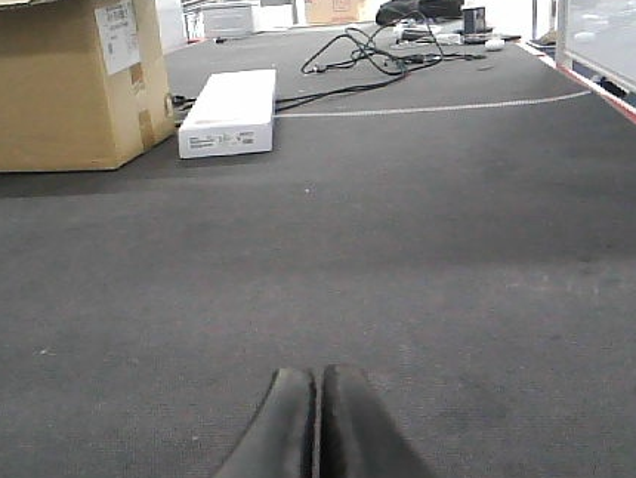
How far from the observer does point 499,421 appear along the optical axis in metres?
0.432

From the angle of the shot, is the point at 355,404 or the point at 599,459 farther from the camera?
the point at 599,459

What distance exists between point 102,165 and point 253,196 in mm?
293

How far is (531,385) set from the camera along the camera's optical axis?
463mm

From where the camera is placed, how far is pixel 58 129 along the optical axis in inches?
41.56

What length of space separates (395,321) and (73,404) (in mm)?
238

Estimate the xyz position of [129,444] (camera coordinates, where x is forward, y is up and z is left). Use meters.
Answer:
(0.441, -0.124, 0.113)

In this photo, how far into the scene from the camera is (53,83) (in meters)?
1.028

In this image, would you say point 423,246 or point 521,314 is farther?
point 423,246

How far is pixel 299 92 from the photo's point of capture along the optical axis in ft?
5.297

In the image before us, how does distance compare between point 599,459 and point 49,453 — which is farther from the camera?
point 49,453

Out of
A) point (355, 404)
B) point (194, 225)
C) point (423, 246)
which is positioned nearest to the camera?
point (355, 404)

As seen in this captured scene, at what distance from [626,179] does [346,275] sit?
1.285 feet

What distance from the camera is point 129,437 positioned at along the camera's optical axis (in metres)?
0.448

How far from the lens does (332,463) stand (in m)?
0.100

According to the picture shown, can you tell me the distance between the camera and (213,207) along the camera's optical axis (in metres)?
0.869

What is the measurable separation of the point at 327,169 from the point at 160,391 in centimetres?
55.0

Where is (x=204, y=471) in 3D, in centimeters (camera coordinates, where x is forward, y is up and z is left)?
(41.2, -13.0, 6.3)

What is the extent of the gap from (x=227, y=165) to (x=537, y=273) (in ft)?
1.826

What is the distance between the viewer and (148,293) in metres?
0.648

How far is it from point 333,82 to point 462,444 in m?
1.380

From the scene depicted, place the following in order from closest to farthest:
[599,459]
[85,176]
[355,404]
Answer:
[355,404] → [599,459] → [85,176]

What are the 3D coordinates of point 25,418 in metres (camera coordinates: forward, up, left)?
(0.478, -0.116, 0.189)
